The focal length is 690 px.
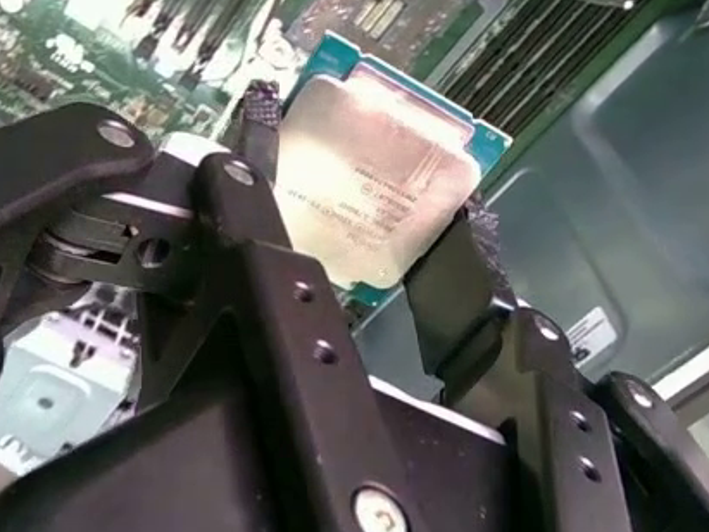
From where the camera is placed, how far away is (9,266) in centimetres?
8.4

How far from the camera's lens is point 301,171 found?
141 millimetres

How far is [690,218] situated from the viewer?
0.217 m

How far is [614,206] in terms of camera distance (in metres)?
0.247

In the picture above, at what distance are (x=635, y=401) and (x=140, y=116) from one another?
238 millimetres

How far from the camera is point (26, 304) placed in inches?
3.64

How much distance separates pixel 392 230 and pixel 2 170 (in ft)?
0.283

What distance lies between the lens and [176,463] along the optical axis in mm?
64

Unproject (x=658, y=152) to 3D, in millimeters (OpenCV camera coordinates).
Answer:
(105, -40, 244)

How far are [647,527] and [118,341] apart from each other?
21.9 centimetres

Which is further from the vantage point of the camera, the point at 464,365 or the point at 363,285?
the point at 363,285

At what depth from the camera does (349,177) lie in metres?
0.142

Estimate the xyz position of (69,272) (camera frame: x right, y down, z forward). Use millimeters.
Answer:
(-41, 1, 97)

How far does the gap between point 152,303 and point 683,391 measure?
0.141 meters

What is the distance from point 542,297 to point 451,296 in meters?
0.122

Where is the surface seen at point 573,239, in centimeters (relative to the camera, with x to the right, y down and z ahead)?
(8.0, -1.0, 25.6)

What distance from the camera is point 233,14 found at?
10.32 inches

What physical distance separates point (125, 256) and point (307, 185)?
5.1 centimetres

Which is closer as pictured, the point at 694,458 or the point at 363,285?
the point at 694,458

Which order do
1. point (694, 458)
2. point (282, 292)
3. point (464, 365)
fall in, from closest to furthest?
point (282, 292) < point (694, 458) < point (464, 365)

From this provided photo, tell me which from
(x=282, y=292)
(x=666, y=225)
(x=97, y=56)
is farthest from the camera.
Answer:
(x=97, y=56)

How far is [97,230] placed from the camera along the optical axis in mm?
96
